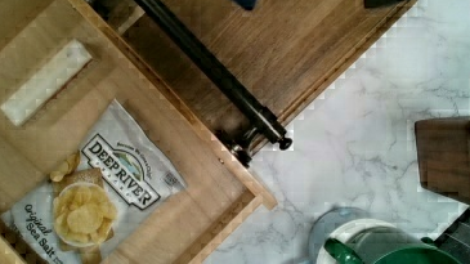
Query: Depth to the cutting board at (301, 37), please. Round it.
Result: 19 inches
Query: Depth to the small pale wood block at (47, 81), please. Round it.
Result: 18 inches
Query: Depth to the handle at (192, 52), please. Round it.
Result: 17 inches
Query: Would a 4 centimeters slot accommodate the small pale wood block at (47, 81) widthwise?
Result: yes
